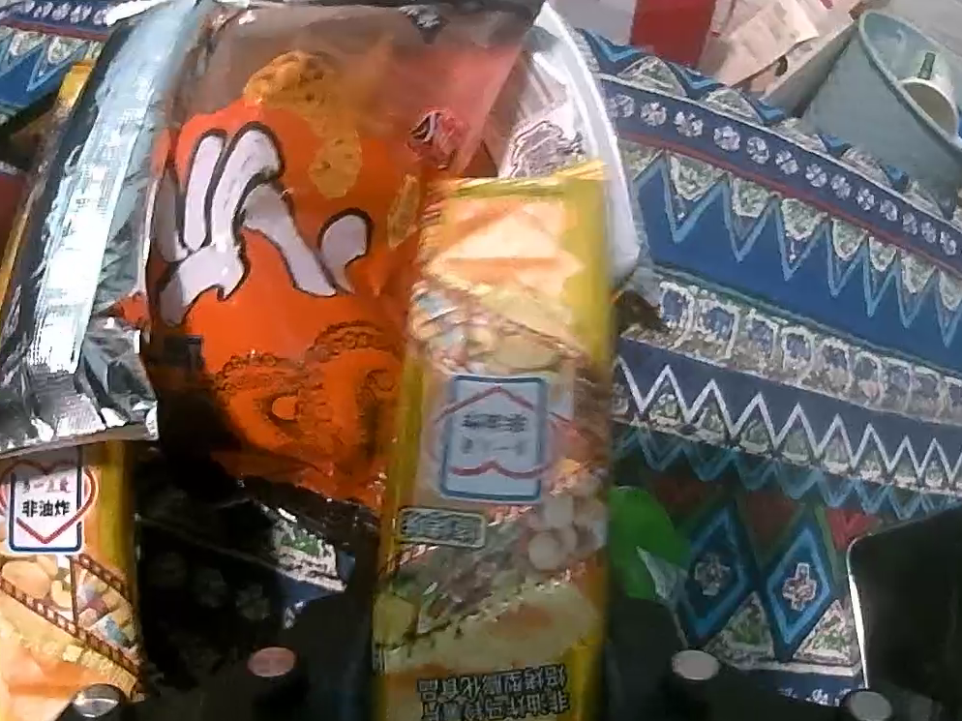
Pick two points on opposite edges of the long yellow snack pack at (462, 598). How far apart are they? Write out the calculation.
Actual size ≈ 3.7 cm
Edge pixels: (377, 592), (604, 610)
Size in pixels = √((604 − 377)² + (610 − 592)²) = 228 px
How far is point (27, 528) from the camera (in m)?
0.091
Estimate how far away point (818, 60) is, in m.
0.532
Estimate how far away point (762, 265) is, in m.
0.207
